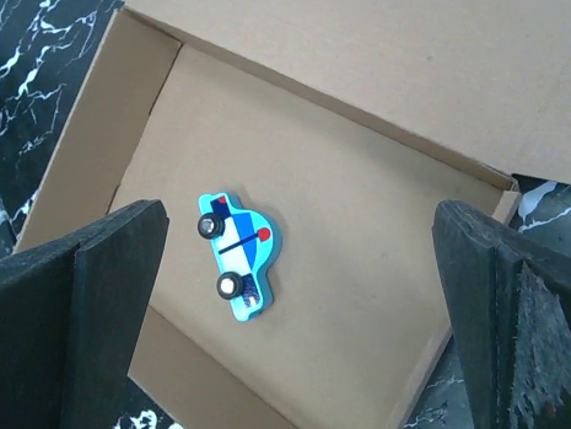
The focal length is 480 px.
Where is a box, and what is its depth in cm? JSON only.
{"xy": [350, 43], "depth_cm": 24.0}
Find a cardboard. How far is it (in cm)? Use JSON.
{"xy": [511, 12], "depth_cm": 22.0}
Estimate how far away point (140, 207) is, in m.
0.13
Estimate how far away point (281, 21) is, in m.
0.26
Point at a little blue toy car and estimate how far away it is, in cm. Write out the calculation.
Location: (243, 240)
Endpoints: (226, 193), (263, 309)
Size in pixels = √((263 - 226)² + (309 - 193)²) = 122 px
Physical size ≈ 7.4 cm
Distance from the camera = focal length × physical size / size in pixels = 480 × 7.4 / 122 = 29.1 cm
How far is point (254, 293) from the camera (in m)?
0.29
